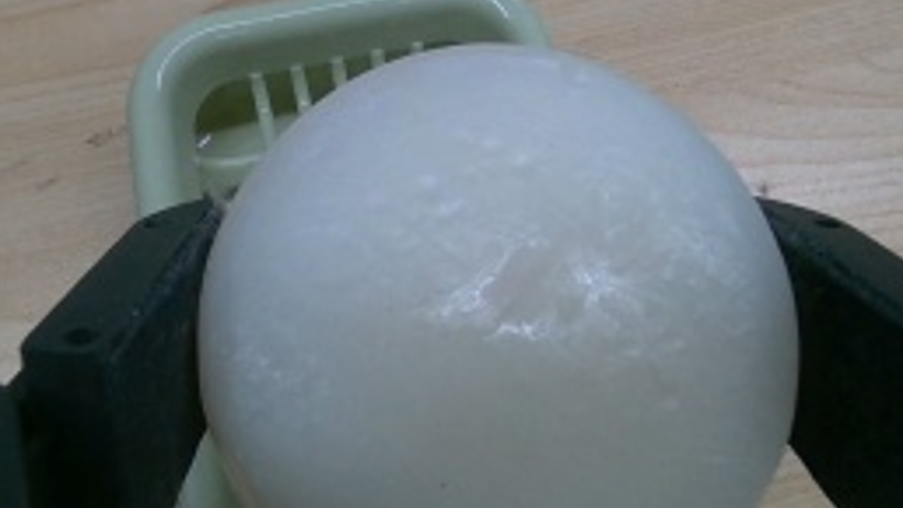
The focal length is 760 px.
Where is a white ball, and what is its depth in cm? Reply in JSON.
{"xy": [498, 320], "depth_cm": 7.1}
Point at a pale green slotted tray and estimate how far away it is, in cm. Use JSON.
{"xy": [236, 71], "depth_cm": 15.8}
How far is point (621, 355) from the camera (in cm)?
7.2
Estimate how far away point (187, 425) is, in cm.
8.4
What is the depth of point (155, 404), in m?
0.076
